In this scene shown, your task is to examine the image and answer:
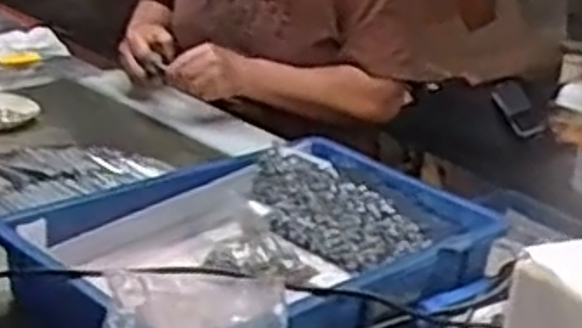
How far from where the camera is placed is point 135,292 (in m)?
0.80

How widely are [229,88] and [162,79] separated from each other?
87mm

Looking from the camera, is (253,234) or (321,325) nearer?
(321,325)

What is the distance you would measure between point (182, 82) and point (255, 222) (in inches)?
15.56

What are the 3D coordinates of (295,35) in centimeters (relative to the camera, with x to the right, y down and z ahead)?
(0.6, -17.0, 142.5)

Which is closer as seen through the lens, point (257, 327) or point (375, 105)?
point (257, 327)

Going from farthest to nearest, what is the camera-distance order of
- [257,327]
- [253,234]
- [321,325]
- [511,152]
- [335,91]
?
[511,152] → [335,91] → [253,234] → [321,325] → [257,327]

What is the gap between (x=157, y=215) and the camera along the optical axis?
1.05 meters

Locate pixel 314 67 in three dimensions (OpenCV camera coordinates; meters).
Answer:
(0.031, -0.128, 1.420)

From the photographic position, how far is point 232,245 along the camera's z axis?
1.02 metres

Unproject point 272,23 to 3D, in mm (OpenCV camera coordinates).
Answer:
(-25, -190, 1452)

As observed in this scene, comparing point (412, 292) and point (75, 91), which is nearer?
point (412, 292)

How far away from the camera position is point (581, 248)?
0.77 meters

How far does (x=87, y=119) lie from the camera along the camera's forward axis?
1.41 m

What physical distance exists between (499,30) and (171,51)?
4.630ft

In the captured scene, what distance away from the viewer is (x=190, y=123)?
1.40 metres

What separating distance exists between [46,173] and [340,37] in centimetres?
42.7

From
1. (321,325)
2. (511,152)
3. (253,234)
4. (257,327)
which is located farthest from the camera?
(511,152)

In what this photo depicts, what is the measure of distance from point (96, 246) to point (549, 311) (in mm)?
455

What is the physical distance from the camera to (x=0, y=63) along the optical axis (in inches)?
61.08

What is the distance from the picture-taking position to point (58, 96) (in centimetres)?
145.6

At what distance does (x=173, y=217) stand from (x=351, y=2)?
460 mm

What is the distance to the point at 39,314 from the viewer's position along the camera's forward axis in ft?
3.09
